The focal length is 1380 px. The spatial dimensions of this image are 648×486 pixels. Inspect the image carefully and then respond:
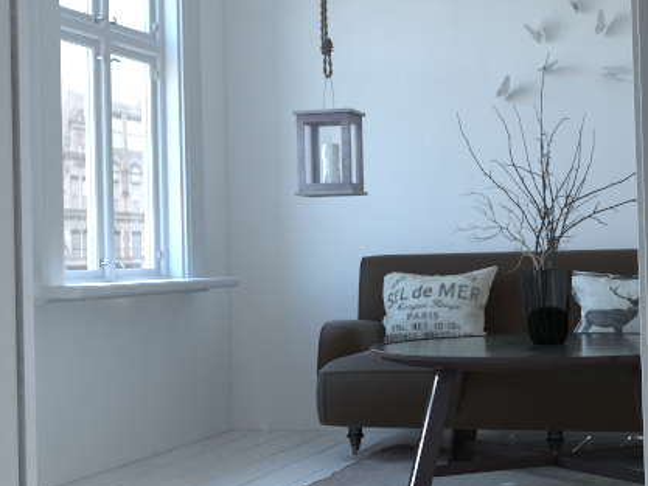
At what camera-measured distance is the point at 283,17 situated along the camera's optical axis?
6.67m

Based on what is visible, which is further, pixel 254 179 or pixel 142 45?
pixel 254 179

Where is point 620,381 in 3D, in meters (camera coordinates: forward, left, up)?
(5.17, -1.11, -0.52)

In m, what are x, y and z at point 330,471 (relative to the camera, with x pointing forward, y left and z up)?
(5.37, -0.02, -0.89)

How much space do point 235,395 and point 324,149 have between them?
198 centimetres

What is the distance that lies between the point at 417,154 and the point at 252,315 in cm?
113

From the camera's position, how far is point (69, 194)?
5474mm

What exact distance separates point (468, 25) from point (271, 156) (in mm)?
1144

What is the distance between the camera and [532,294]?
4902mm

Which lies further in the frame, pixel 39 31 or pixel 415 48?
pixel 415 48

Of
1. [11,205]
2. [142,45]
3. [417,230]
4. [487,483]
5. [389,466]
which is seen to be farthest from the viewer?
[417,230]

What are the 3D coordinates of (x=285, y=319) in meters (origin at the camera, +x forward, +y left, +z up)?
(6.67, 0.19, -0.37)

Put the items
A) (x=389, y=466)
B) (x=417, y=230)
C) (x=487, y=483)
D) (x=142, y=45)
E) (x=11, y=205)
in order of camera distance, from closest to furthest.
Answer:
(x=11, y=205)
(x=487, y=483)
(x=389, y=466)
(x=142, y=45)
(x=417, y=230)

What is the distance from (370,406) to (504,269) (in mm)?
985

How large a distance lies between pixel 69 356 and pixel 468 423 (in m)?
1.56

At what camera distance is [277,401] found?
6.68 m

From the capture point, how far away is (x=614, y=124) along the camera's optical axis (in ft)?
20.2

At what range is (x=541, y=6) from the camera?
6253 mm

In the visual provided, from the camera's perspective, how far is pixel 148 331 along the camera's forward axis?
233 inches

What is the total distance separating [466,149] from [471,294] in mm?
791

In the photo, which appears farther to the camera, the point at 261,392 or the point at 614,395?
the point at 261,392

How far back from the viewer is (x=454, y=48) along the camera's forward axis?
639cm

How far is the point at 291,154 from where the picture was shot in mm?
6656
